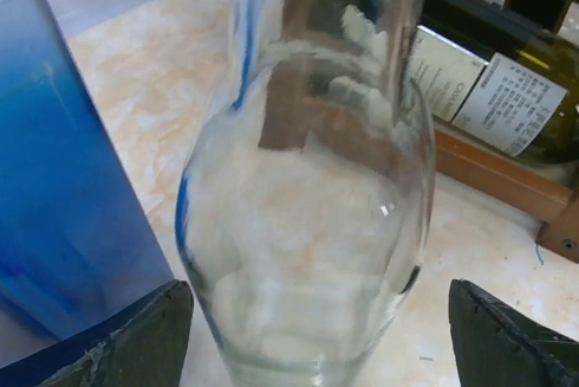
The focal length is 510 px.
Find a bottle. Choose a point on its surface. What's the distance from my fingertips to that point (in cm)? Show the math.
Where the fingertips would meet: pixel (318, 295), depth ≈ 14.9 cm
Bottle: pixel (524, 91), depth ≈ 28.6 cm
Forward = object depth - fingertip depth = 28.6 - 14.9 = 13.7 cm
Right of the fingertips ≈ 11.6 cm
Down from the fingertips ≈ -9.6 cm
Total distance = √(forward² + right² + down²) = √(13.7² + 11.6² + (-9.6)²) = 20.4 cm
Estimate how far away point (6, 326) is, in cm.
13.1
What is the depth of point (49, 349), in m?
0.09
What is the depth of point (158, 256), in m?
0.21
